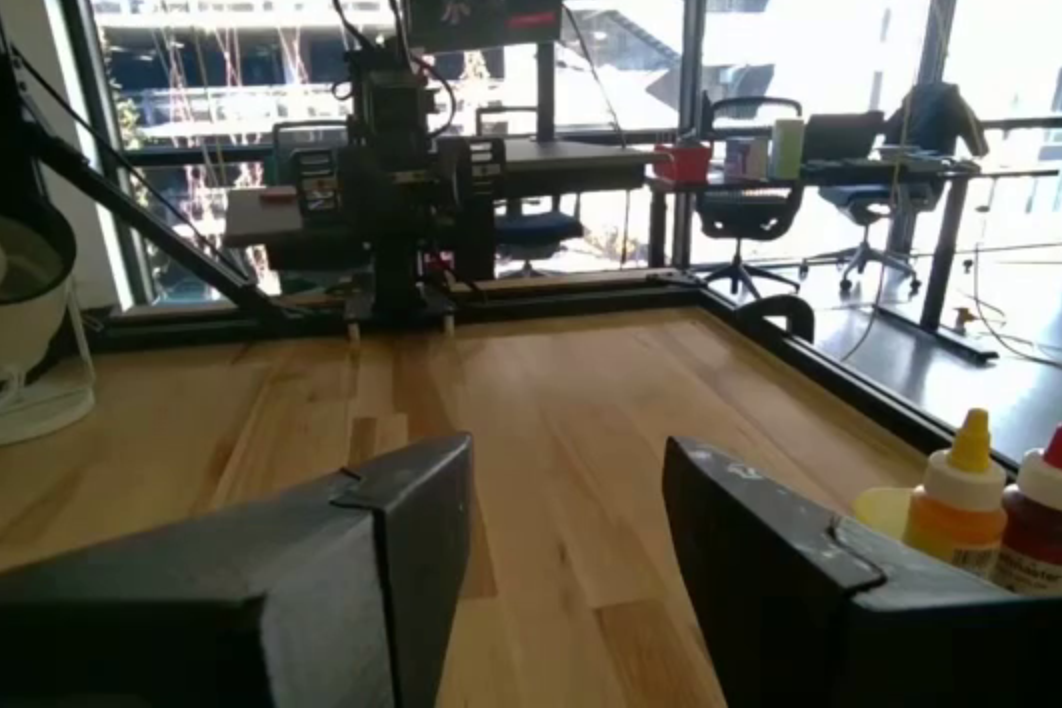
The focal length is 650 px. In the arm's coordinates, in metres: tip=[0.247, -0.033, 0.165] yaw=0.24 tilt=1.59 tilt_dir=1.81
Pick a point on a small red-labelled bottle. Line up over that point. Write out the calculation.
Small red-labelled bottle: at (1057, 521)
Where the gripper would land: below the picture
Gap right in the picture ≈ 0.203 m
Gap up in the picture ≈ 0.125 m
Picture right, in the arm's axes = (cos(yaw), sin(yaw)) = (cos(0.24), sin(0.24)) = (0.971, 0.238)
Picture up, in the arm's axes = (-sin(yaw), cos(yaw)) = (-0.238, 0.971)
Move = gap right · picture right + gap up · picture up = 0.203 · (0.971, 0.238) + 0.125 · (-0.238, 0.971) = (0.167, 0.170) m
New position = tip + move = (0.247, -0.033) + (0.167, 0.170) = (0.414, 0.137) m
Distance to move = √(0.167² + 0.170²) = 0.238 m
Lined up already (within 0.02 m)? 0.238 ≥ 0.02, so no
